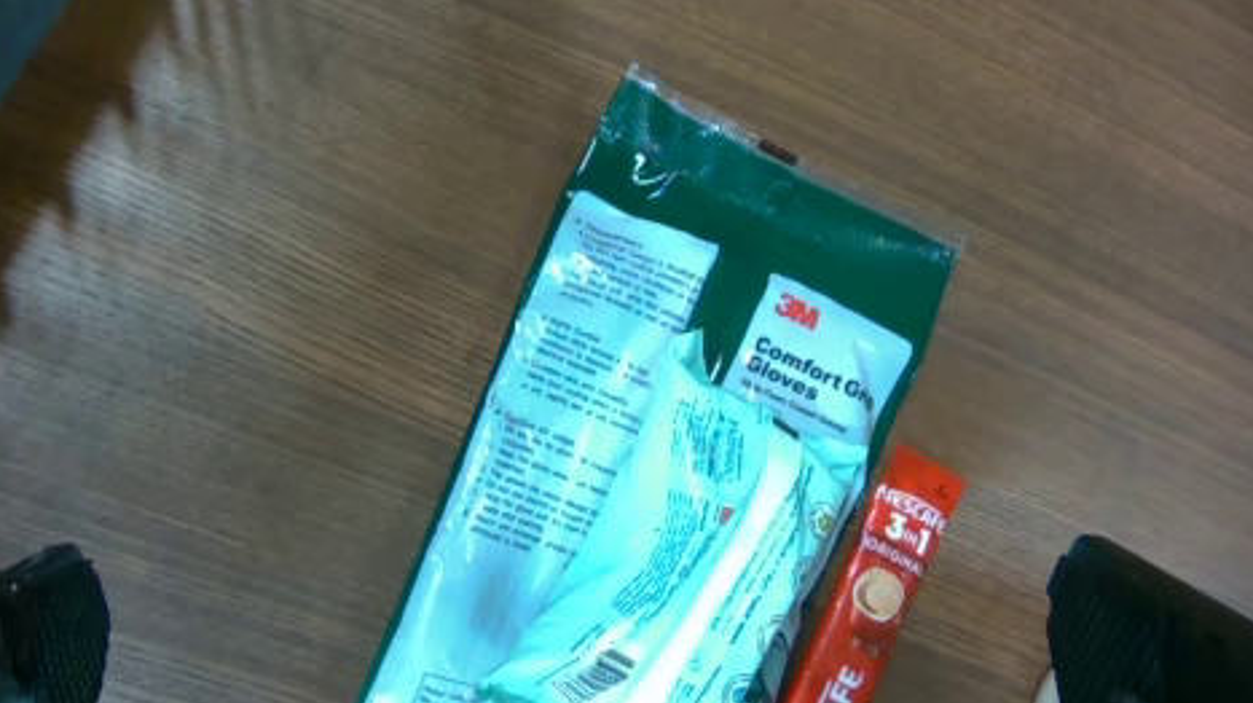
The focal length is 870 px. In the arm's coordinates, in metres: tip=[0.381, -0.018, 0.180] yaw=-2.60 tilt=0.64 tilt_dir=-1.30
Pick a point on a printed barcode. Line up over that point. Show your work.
Printed barcode: at (605, 674)
Where the gripper would land: (479, 482)
Error right in the image: about 0.034 m
Error up in the image: about -0.051 m
Image right, in the arm's axes = (cos(yaw), sin(yaw)) = (cos(-2.60), sin(-2.60)) = (-0.857, -0.516)
Image up, in the arm's axes = (-sin(yaw), cos(yaw)) = (0.516, -0.857)
Move = error right * image right + error up * image up = 0.034 * (-0.857, -0.516) + (-0.051) * (0.516, -0.857) = (-0.055, 0.026) m
Goal = tip + move = (0.381, -0.018) + (-0.055, 0.026) = (0.326, 0.008) m
Length of the move = sqrt((-0.055)^2 + 0.026^2) = 0.061 m
Lined up before moving (within 0.02 m)? 0.061 >= 0.02, so no
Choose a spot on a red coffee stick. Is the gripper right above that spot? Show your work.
Red coffee stick: at (825, 701)
Where the gripper would land: (479, 482)
Error right in the image: about 0.116 m
Error up in the image: about -0.072 m
Image right, in the arm's axes = (cos(yaw), sin(yaw)) = (cos(-2.60), sin(-2.60)) = (-0.857, -0.516)
Image up, in the arm's axes = (-sin(yaw), cos(yaw)) = (0.516, -0.857)
Move = error right * image right + error up * image up = 0.116 * (-0.857, -0.516) + (-0.072) * (0.516, -0.857) = (-0.137, 0.002) m
Goal = tip + move = (0.381, -0.018) + (-0.137, 0.002) = (0.244, -0.016) m
Length of the move = sqrt((-0.137)^2 + 0.002^2) = 0.137 m
Lined up (within 0.02 m)? 0.137 >= 0.02, so no
